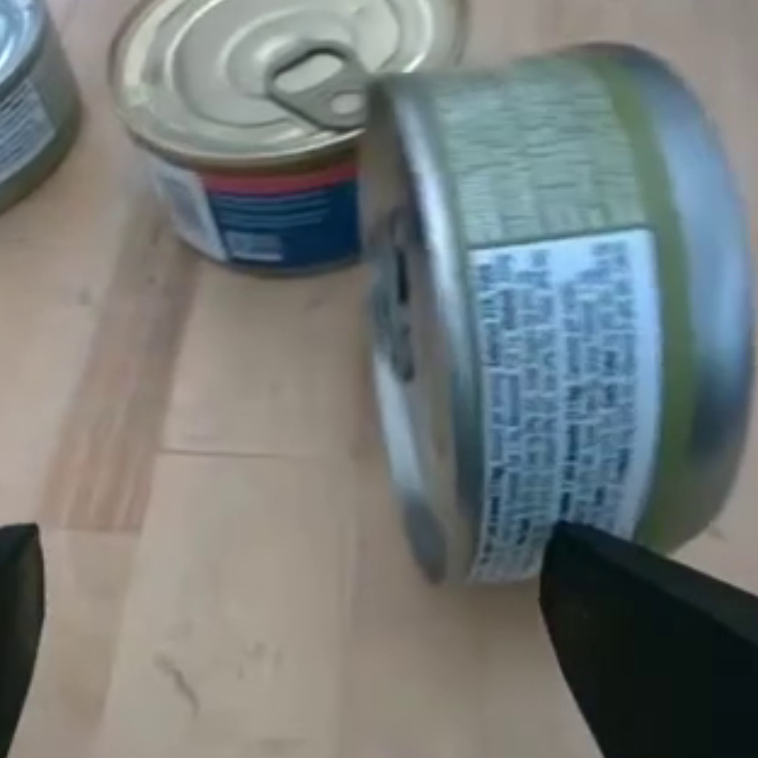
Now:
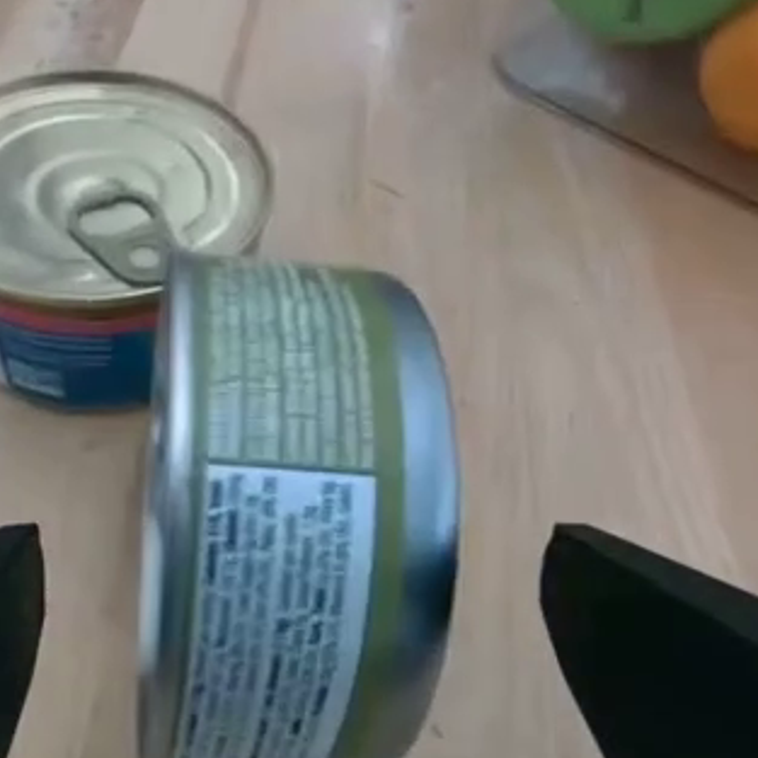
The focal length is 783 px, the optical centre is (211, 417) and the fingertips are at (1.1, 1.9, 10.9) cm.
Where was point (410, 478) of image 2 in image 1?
[686, 230]
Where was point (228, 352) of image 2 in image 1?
[469, 143]
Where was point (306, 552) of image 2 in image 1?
[588, 316]
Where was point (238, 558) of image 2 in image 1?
[519, 334]
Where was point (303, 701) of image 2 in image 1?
[605, 468]
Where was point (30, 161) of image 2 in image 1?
[219, 34]
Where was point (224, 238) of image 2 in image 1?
[424, 65]
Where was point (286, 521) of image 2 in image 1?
[563, 290]
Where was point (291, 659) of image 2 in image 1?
[587, 427]
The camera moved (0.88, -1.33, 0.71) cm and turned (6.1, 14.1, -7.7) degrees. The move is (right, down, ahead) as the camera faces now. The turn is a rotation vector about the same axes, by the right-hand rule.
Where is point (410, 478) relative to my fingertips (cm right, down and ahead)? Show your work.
In image 1: (686, 230)
Lens distortion: small
Without the rotation = (686, 230) rotated by (-6.1, -14.1, 7.7) degrees = (460, 377)
Shift in y = 377 − 478 = -101 px
Pixels from centre = 377 − 417 = -40 px
Depth = (focal length × move down − pixels from centre × move ahead) ÷ shift = (783 × (-1.33) − (-40) × 0.71) ÷ (-101) = (-1041.39 − (-28.4)) ÷ (-101) = -1012.99 ÷ (-101) = 10.0 cm
Right of the camera = (x − centre x) × depth ÷ focal length = (410 − 211) × 10.0 ÷ 783 = 2.5 cm
Down from the camera = (y − centre y) × depth ÷ focal length = (478 − 417) × 10.0 ÷ 783 = 0.8 cm
Offset = (right, down, depth) − fingertips = (2.5, 0.8, 10.0) − (1.1, 1.9, 10.9) = (1.4, -1.1, -0.9) cm
If I closed now, would that point be between the fingertips? maybe
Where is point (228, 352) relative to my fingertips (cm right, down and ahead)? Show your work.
In image 1: (469, 143)
Lens distortion: small
Without the rotation = (469, 143) rotated by (-6.1, -14.1, 7.7) degrees = (290, 266)
Shift in y = 266 − 352 = -86 px
Pixels from centre = 266 − 417 = -151 px
Depth = (focal length × move down − pixels from centre × move ahead) ÷ shift = (783 × (-1.33) − (-151) × 0.71) ÷ (-86) = (-1041.39 − (-107.21)) ÷ (-86) = -934.18 ÷ (-86) = 10.9 cm
Right of the camera = (x − centre x) × depth ÷ focal length = (228 − 211) × 10.9 ÷ 783 = 0.2 cm
Down from the camera = (y − centre y) × depth ÷ focal length = (352 − 417) × 10.9 ÷ 783 = -0.9 cm
Offset = (right, down, depth) − fingertips = (0.2, -0.9, 10.9) − (1.1, 1.9, 10.9) = (-0.9, -2.8, 0.0) cm
If I closed now, would that point be between the fingertips? no
